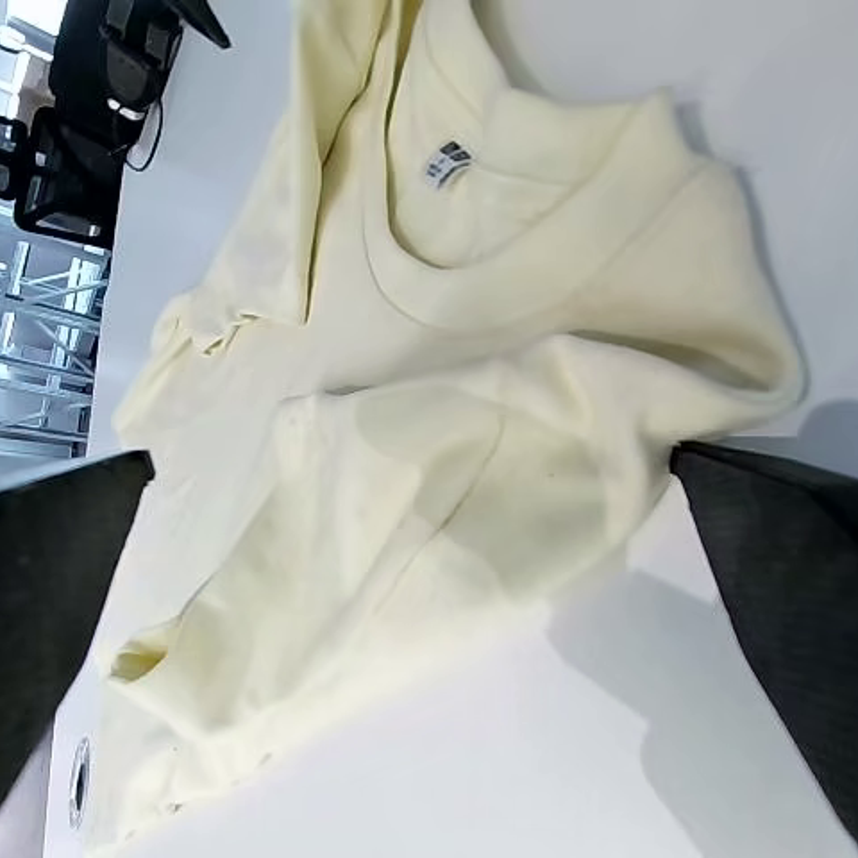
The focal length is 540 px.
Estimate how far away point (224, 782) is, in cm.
20.4
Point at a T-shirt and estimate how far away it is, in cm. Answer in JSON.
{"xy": [538, 299], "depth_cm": 12.7}
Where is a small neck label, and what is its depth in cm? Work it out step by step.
Position in the image: (451, 159)
Opposite edges: (427, 179), (464, 148)
Span in pixels = √((464 − 427)² + (179 − 148)²) = 48 px
Physical span ≈ 1.6 cm
Distance from the camera = focal length × physical span ÷ span in pixels = 540 × 1.6 ÷ 48 = 18.0 cm
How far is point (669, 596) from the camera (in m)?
0.099
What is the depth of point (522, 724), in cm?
12.0
